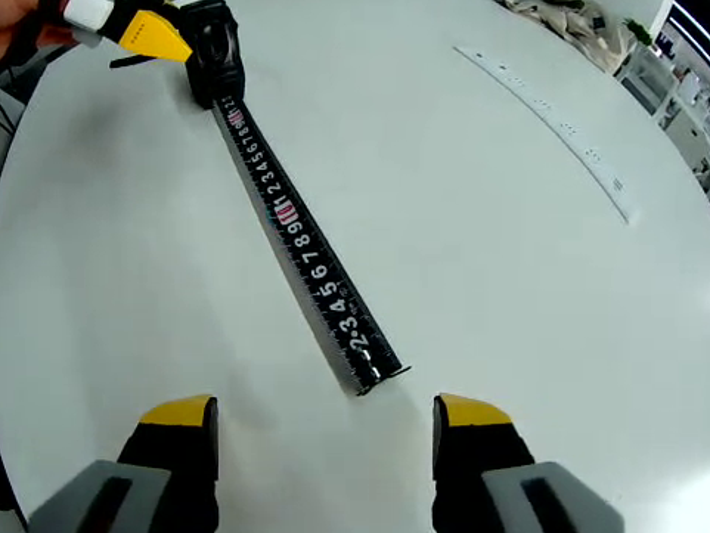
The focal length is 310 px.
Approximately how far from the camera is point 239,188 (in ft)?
0.599

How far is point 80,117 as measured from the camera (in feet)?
0.663

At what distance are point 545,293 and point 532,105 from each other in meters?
0.233

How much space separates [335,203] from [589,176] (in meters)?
0.267

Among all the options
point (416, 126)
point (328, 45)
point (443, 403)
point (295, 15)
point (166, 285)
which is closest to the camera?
point (443, 403)

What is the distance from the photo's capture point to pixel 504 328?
16.7 centimetres

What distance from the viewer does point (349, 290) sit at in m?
0.148

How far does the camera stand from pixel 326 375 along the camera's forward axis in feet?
0.477

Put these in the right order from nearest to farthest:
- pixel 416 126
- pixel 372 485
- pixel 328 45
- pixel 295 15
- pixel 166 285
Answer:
pixel 372 485
pixel 166 285
pixel 416 126
pixel 328 45
pixel 295 15

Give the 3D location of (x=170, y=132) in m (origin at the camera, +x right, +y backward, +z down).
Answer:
(-0.144, -0.198, -0.106)

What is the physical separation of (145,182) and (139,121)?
3.21 inches

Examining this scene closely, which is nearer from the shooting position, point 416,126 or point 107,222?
point 107,222

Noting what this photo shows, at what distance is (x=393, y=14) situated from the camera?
0.347m

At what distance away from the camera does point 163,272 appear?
0.505ft

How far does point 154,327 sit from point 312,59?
0.273m

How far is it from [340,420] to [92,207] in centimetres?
21.7

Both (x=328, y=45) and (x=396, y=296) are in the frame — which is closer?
(x=396, y=296)

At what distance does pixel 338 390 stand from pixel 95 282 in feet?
0.521

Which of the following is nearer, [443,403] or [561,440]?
[443,403]

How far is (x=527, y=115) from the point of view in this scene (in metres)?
0.268

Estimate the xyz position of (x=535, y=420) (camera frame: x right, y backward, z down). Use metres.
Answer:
(0.108, -0.146, 0.091)

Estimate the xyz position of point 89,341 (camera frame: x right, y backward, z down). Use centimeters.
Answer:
(-15.2, -12.9, 4.7)

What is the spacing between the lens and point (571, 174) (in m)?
0.238
